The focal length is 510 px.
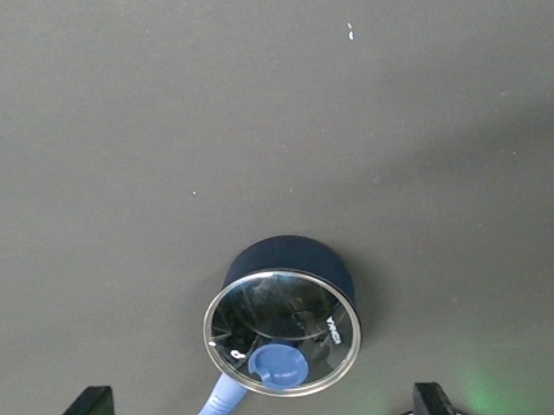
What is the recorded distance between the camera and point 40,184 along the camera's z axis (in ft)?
1.972

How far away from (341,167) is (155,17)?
241mm

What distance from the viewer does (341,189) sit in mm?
567

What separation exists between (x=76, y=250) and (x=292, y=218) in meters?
0.272

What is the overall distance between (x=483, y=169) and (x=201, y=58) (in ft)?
1.038

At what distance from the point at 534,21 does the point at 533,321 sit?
35.4 centimetres

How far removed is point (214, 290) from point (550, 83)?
439 mm

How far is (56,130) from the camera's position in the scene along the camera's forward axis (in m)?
0.570

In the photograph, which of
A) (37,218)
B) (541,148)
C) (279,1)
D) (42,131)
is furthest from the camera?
(37,218)

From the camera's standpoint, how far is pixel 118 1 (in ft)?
1.662

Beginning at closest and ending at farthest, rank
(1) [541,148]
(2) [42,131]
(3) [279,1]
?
(3) [279,1]
(1) [541,148]
(2) [42,131]

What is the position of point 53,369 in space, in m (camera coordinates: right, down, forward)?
(-0.315, 0.229, 0.724)

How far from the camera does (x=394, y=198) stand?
0.565 metres

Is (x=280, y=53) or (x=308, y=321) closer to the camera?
(x=280, y=53)

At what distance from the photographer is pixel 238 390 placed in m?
0.605

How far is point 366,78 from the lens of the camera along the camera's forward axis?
0.513 meters

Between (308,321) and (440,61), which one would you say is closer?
(440,61)

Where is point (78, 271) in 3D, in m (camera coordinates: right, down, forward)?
(-0.248, 0.081, 0.649)

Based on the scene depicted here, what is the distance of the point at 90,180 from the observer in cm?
59.2

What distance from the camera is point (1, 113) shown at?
1.864 feet

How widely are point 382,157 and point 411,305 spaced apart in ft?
0.646

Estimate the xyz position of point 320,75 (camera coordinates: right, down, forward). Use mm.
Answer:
(44, -132, 517)

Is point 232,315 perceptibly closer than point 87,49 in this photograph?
No
